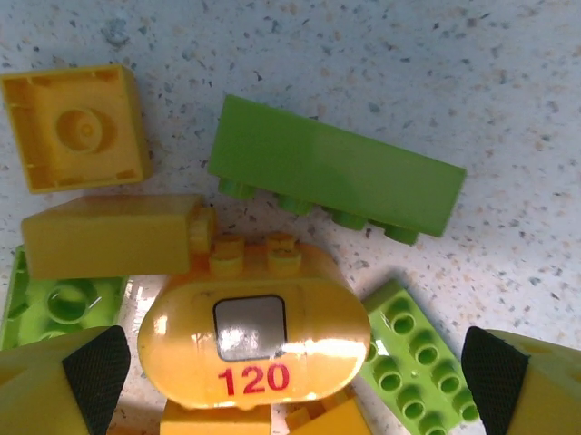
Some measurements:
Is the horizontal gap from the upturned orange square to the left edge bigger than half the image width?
no

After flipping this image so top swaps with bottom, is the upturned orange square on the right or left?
left

